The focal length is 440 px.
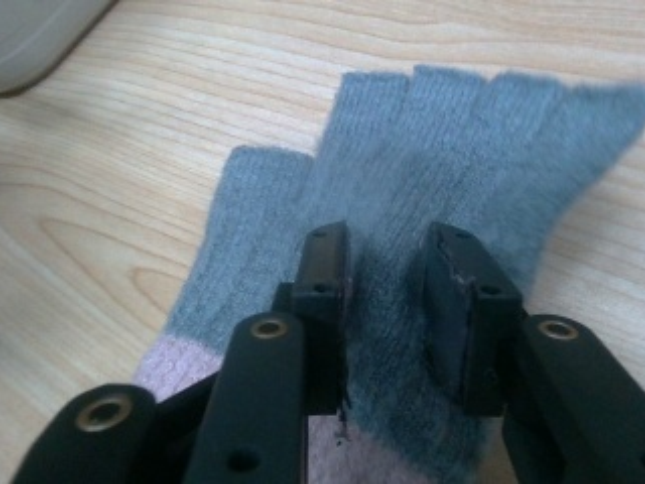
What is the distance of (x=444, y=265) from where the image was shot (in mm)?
82

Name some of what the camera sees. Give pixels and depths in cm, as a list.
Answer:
- grey knit glove (442, 182): 10.4 cm

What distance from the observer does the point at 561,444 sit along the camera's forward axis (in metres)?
0.050

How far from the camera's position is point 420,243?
9.9cm

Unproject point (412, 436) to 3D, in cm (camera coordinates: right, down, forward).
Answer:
(1.7, 3.7, 8.2)

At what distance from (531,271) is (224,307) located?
7.2cm

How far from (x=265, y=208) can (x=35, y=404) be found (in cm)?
9.0

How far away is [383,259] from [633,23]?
123 mm

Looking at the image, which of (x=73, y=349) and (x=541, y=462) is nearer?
(x=541, y=462)

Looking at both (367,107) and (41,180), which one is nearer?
(367,107)

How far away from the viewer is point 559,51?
0.140 metres

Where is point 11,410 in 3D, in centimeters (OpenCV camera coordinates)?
(-9.2, 5.0, 13.4)

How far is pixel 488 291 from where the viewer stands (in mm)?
71

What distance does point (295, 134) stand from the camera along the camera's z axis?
153mm

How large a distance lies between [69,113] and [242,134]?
0.085m

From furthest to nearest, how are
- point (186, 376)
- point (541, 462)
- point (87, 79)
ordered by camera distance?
point (87, 79) → point (186, 376) → point (541, 462)

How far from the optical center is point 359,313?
0.096 meters

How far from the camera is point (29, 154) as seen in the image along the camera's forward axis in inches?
7.27
